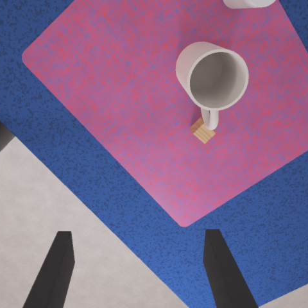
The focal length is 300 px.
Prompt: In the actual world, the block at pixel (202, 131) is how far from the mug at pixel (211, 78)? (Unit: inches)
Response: About 2.9 inches

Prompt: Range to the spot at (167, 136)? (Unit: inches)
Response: About 17.8 inches

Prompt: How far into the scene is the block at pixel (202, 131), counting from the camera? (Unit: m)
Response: About 0.424 meters

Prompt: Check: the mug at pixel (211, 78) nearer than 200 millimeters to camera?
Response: No

